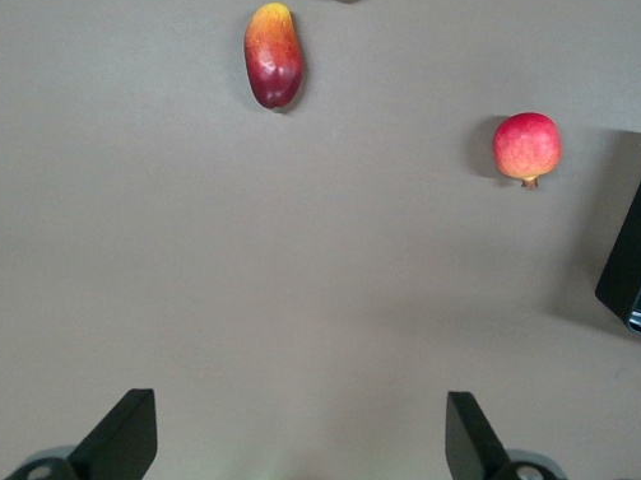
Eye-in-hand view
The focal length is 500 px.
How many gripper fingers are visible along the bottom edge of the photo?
There are two gripper fingers along the bottom edge.
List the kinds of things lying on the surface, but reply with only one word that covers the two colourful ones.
Fruit
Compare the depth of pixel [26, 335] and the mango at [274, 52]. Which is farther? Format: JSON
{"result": "pixel [26, 335]"}
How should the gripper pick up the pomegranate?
Grip it gently around its round sides, keeping clear of the small crown.
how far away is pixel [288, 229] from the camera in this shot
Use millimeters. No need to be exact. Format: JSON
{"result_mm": 661}
